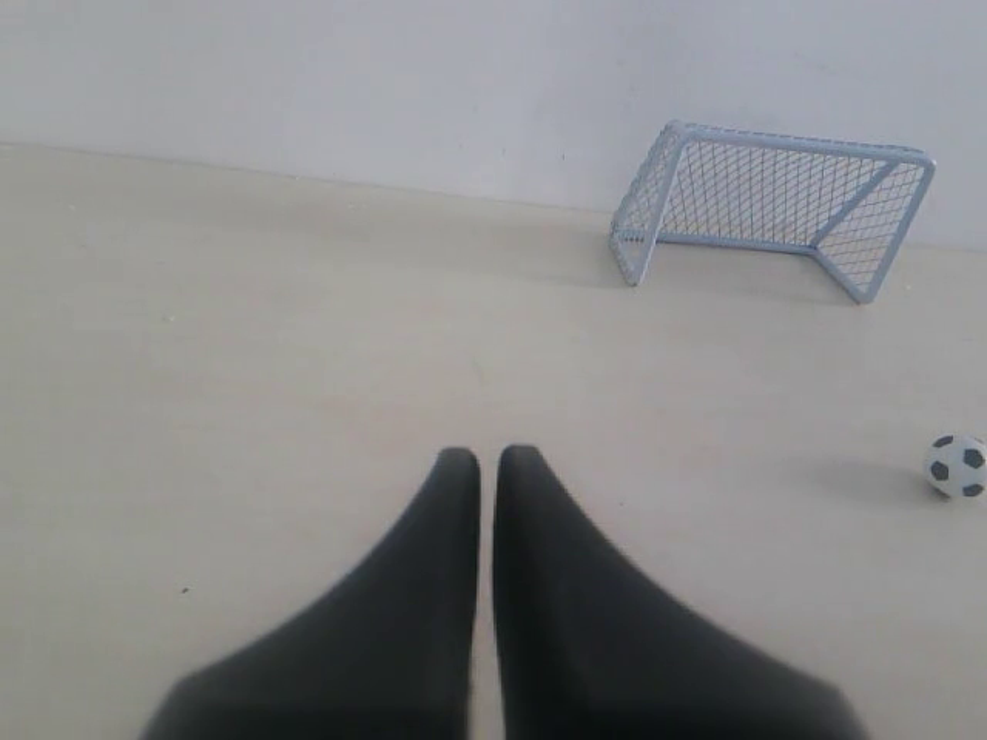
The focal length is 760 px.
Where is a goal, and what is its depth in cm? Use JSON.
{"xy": [827, 201], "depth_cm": 66.7}
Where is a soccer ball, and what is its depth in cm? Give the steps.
Location: (958, 458)
Endpoints: (955, 435), (955, 497)
Size in the image = 497 - 435 = 62 px
Physical size: about 3.3 cm
Depth = focal length * physical size / size in the image = 760 * 3.3 / 62 = 40.5 cm
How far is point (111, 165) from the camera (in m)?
0.672
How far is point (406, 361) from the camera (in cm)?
47.3
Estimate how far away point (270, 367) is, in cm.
45.2
